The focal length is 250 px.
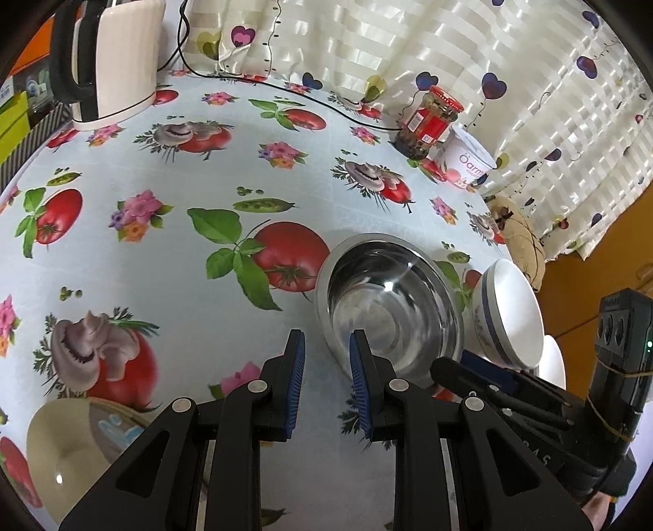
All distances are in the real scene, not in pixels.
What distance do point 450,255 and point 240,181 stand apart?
0.257m

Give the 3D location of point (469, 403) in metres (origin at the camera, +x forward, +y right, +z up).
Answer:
(0.063, 0.046, -0.041)

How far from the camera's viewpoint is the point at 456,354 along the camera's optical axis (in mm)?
155

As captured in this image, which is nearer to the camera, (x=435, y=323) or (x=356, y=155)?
(x=435, y=323)

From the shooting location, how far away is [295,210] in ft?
0.745

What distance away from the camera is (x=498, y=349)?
0.163m

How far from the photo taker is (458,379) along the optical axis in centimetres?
12.9

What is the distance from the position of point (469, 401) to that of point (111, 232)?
0.249 meters

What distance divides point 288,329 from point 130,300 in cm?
11.8

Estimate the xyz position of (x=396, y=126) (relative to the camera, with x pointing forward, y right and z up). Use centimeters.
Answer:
(43.8, 14.9, 30.4)

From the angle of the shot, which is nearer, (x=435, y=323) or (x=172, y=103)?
(x=435, y=323)

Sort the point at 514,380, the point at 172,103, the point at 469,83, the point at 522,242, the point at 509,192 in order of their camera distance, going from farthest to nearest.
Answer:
1. the point at 509,192
2. the point at 522,242
3. the point at 469,83
4. the point at 172,103
5. the point at 514,380

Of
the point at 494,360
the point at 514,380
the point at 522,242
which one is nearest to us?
the point at 514,380

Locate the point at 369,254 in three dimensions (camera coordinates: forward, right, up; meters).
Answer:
(0.172, 0.031, 0.014)

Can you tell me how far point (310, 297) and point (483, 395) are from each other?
0.460ft

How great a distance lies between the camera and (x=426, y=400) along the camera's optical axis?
0.067 metres

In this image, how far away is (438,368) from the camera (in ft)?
0.469

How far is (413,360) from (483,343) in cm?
7.4

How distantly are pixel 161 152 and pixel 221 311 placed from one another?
7.48 inches

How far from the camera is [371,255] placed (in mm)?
173

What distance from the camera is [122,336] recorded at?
12.4 centimetres

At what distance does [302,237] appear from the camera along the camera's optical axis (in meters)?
0.215

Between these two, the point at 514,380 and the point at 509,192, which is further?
the point at 509,192
